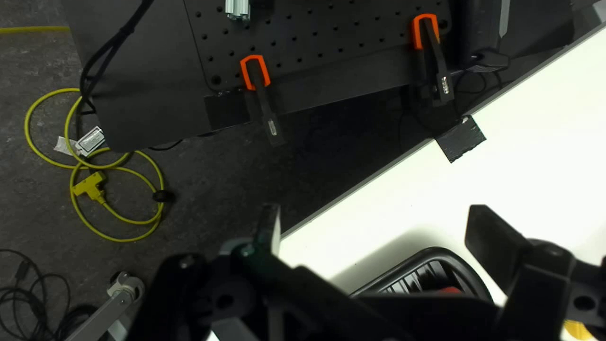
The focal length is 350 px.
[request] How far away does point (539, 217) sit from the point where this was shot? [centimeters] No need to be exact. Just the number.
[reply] 43
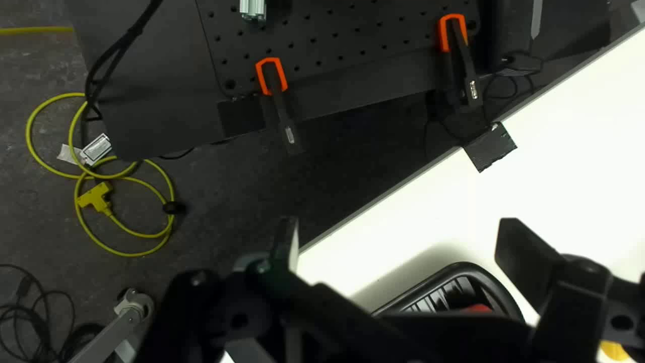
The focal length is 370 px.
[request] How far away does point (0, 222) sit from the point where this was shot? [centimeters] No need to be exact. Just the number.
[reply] 122
